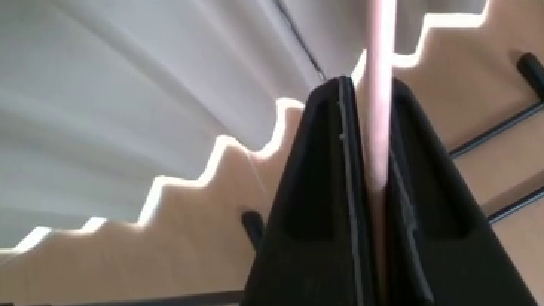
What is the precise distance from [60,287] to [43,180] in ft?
1.571

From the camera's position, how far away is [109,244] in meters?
1.341

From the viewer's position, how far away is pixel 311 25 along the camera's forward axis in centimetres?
86.8

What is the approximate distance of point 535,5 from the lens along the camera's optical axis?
1121 millimetres

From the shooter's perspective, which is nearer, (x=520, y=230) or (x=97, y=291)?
(x=520, y=230)

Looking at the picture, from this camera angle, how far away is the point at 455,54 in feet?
3.801

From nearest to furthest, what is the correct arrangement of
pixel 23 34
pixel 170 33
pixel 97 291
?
pixel 23 34 → pixel 170 33 → pixel 97 291

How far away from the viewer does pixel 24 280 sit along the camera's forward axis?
1.395 meters

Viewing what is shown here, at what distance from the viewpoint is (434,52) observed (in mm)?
1176

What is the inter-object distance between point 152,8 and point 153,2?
1.0 cm

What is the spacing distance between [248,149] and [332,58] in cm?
33.0

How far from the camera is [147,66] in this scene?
806mm

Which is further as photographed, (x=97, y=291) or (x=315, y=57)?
(x=97, y=291)

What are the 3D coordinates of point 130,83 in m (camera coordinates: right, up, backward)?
(-0.236, 0.118, -0.842)

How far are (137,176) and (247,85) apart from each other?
343 millimetres

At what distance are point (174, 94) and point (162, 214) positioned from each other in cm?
48.3

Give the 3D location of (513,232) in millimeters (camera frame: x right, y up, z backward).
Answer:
(527, -174, -1035)

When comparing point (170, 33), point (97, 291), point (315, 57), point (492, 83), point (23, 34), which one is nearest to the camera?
point (23, 34)

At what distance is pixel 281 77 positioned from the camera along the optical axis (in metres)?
1.032

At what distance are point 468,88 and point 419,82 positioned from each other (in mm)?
118

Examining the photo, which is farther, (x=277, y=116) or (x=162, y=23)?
(x=277, y=116)

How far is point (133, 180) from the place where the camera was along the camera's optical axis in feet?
3.823

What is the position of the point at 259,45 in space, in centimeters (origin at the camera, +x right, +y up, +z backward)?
(-2.3, 19.9, -89.1)
